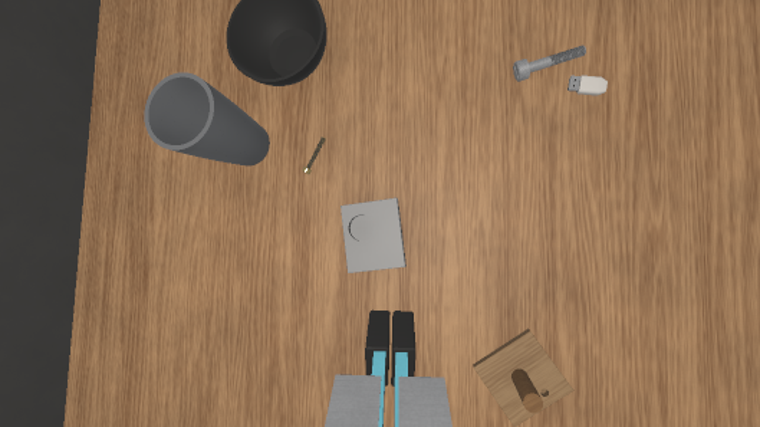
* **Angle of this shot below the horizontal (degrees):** 77
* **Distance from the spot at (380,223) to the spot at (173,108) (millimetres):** 221
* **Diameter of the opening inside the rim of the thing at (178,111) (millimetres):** 59
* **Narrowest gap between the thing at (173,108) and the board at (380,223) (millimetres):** 108
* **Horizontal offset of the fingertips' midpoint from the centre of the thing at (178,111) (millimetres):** 247
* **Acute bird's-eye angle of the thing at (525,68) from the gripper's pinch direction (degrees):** 16
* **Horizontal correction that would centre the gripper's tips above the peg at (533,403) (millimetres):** 126
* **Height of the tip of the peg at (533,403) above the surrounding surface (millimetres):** 49
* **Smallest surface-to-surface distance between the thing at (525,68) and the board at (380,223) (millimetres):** 166
